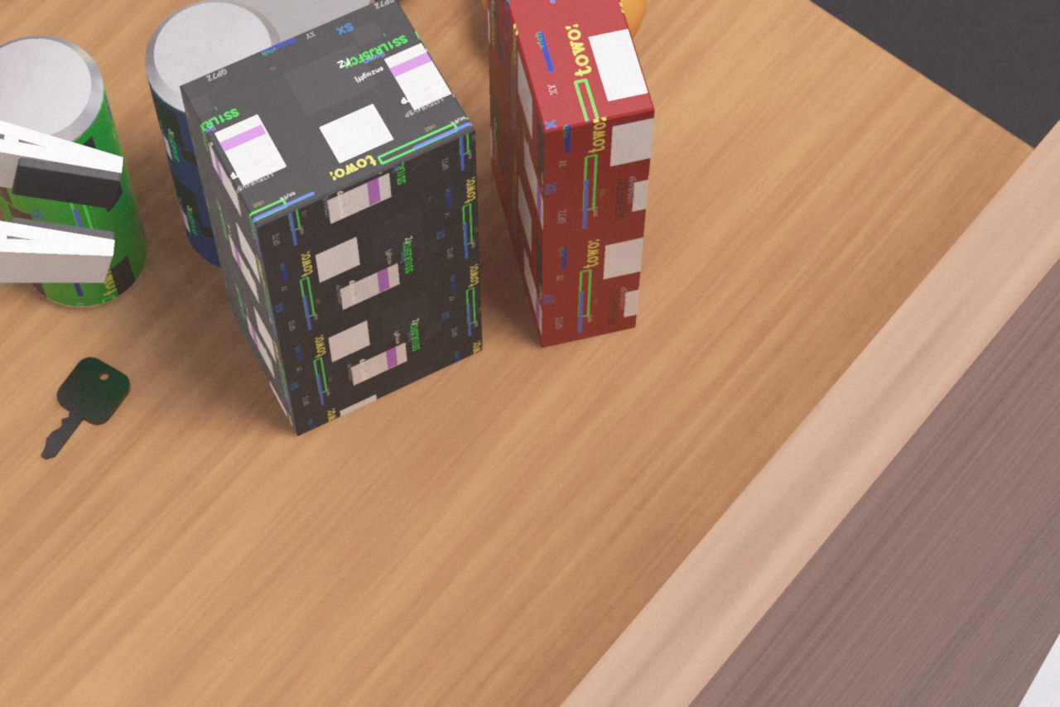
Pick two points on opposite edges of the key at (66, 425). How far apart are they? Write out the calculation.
Real size ~ 4.8 cm
Opposite edges: (43, 458), (111, 367)
Size in pixels = sqrt((111 - 43)**2 + (458 - 367)**2) = 114 px
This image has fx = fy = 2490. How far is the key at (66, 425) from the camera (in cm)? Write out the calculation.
Depth = focal length * real size / size in pixels = 2490 * 4.8 / 114 = 104.8 cm
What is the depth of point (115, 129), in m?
0.979
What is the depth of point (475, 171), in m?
0.914
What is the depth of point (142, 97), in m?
1.102
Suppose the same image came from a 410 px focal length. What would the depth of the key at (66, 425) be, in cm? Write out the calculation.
Depth = focal length * real size / size in pixels = 410 * 4.8 / 114 = 17.3 cm
